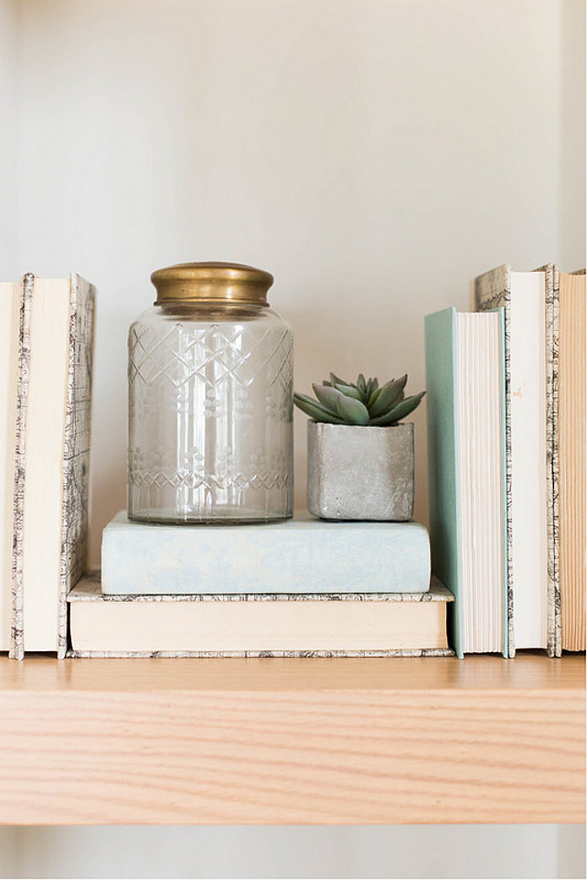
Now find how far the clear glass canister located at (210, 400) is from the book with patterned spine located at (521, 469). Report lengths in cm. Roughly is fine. approximately 19 cm
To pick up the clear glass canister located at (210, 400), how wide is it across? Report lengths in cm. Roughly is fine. approximately 10 cm
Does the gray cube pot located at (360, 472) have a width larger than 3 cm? yes
